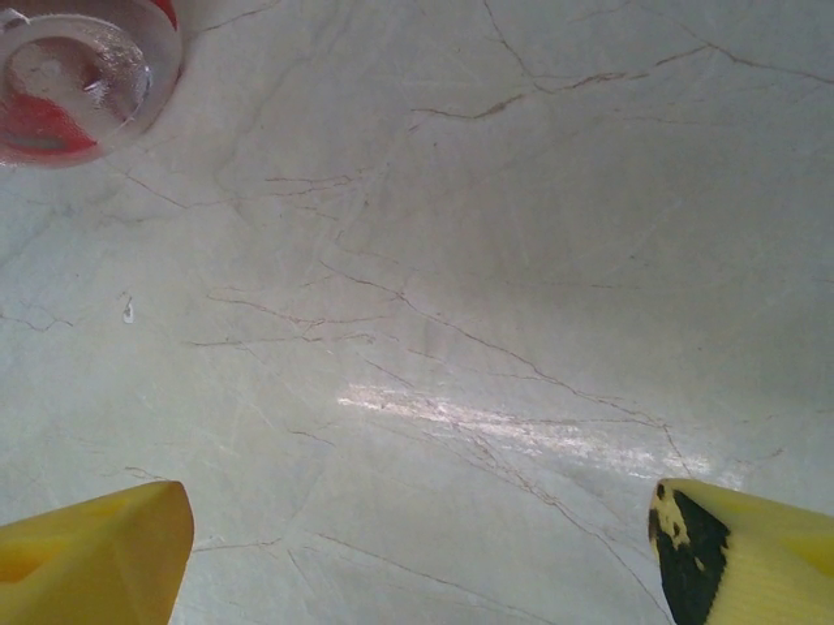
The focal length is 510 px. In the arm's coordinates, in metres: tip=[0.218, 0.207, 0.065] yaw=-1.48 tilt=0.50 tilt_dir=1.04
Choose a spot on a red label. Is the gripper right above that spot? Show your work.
Red label: at (44, 123)
Spot straight below the gripper: (498, 406)
Gap right in the picture: about -0.128 m
Gap up in the picture: about 0.081 m
Picture right, in the arm's axes = (cos(yaw), sin(yaw)) = (cos(-1.48), sin(-1.48)) = (0.091, -0.996)
Picture up, in the arm's axes = (-sin(yaw), cos(yaw)) = (0.996, 0.091)
Move = gap right * picture right + gap up * picture up = -0.128 * (0.091, -0.996) + 0.081 * (0.996, 0.091) = (0.069, 0.135) m
Target = tip + move = (0.218, 0.207) + (0.069, 0.135) = (0.287, 0.342) m
Length of the move = sqrt(0.069^2 + 0.135^2) = 0.152 m
Lined up (within 0.02 m)? 0.152 >= 0.02, so no
